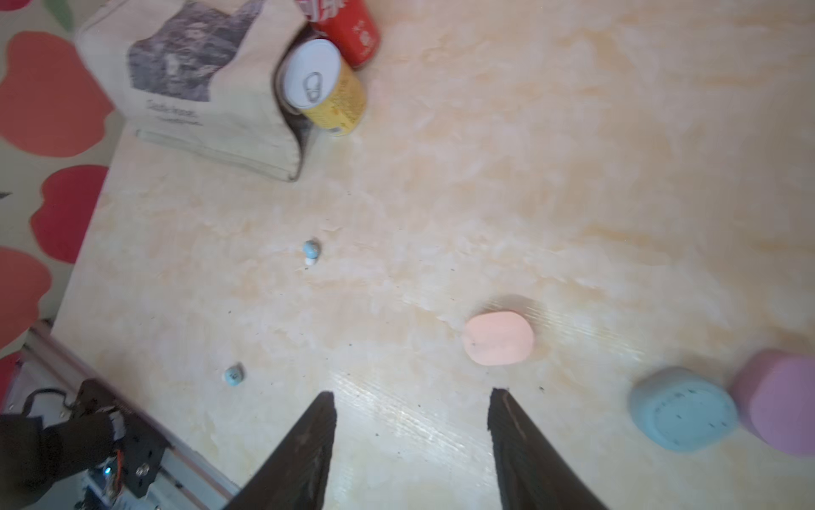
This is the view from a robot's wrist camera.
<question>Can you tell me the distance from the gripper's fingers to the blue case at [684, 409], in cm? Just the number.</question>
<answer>23.0</answer>
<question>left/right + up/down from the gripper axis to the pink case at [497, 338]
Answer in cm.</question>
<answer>8.0 right, 10.1 down</answer>
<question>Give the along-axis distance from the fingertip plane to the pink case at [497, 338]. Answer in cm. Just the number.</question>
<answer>13.8</answer>
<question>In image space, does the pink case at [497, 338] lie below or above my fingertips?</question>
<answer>above</answer>
